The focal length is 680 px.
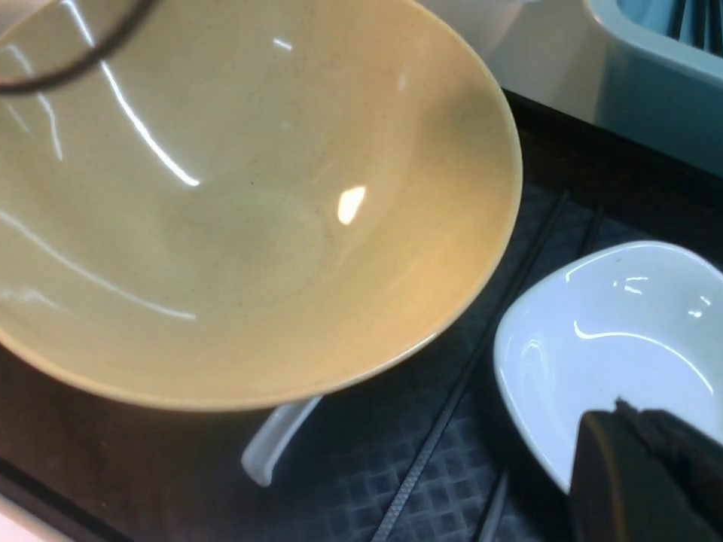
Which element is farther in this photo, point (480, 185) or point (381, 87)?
point (381, 87)

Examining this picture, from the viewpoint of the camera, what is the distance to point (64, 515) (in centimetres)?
27.2

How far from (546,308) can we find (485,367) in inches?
1.60

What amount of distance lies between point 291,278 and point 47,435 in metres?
0.12

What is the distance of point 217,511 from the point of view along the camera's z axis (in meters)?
0.28

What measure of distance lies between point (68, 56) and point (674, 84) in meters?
0.27

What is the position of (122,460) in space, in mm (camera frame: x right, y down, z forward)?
(-100, 80, 290)

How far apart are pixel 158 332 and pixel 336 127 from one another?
0.13m

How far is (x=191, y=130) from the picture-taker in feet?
1.10

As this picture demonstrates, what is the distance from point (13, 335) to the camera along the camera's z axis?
20.7cm

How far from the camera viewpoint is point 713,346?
309mm

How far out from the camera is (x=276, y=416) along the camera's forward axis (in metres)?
0.30

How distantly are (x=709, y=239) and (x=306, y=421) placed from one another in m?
0.23

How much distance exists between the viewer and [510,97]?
0.39 metres

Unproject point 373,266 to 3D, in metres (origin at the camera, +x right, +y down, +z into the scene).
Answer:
(0.005, -0.002, 0.298)

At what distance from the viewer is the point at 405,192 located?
30.8 cm

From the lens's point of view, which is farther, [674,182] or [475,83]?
[674,182]

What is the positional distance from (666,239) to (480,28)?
0.15 meters

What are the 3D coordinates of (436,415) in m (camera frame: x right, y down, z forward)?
(0.034, 0.065, 0.306)

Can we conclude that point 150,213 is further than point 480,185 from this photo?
Yes

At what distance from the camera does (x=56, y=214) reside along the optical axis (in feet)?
0.93
